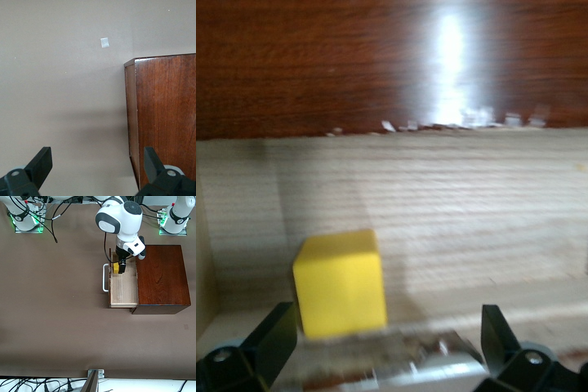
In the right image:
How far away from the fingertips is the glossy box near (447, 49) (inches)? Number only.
5.1
